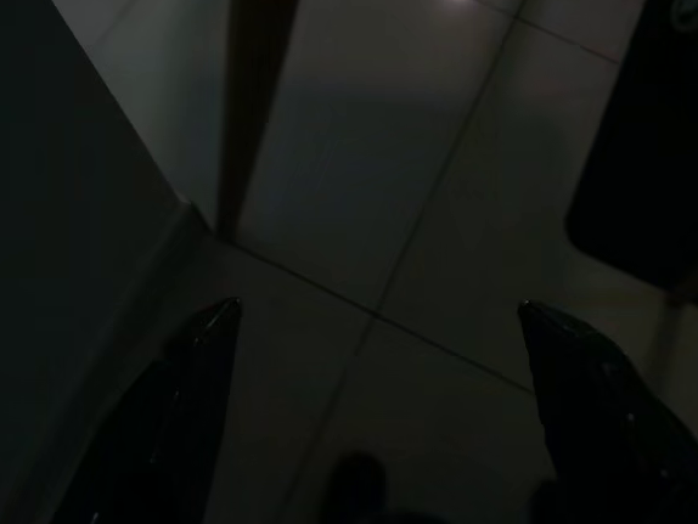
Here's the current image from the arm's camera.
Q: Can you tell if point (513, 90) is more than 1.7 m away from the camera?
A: no
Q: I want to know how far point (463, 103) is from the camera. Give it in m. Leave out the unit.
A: 0.792
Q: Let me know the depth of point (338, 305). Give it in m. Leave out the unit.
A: 0.687
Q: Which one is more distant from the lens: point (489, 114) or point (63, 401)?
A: point (489, 114)
